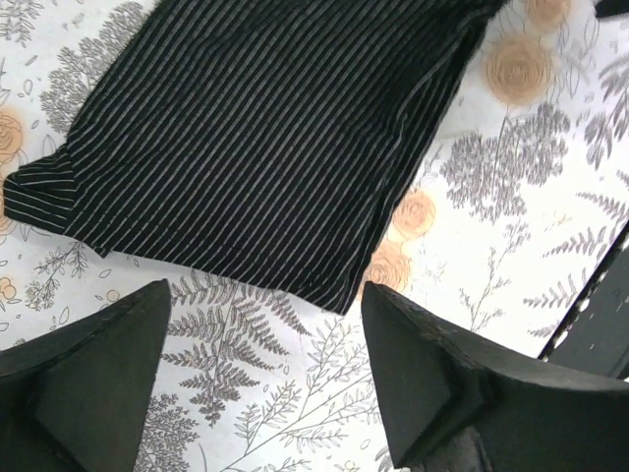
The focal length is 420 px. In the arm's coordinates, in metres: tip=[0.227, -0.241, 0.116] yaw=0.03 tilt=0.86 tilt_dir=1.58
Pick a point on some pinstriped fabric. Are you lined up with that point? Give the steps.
Pinstriped fabric: pixel (233, 166)
Where the gripper would land, going straight down: (260, 271)
Offset right in the image ≈ -0.015 m
Offset up in the image ≈ 0.059 m
Image right, in the arm's axes = (cos(yaw), sin(yaw)) = (cos(0.03), sin(0.03)) = (1.000, 0.030)
Image up, in the arm's axes = (-sin(yaw), cos(yaw)) = (-0.030, 1.000)
Move = offset right × image right + offset up × image up = -0.015 × (1.000, 0.030) + 0.059 × (-0.030, 1.000) = (-0.017, 0.059) m
New position = tip + move = (0.227, -0.241) + (-0.017, 0.059) = (0.210, -0.182) m
Distance to move = √((-0.017)² + 0.059²) = 0.061 m
Lined up (within 0.02 m)? 0.061 ≥ 0.02, so no
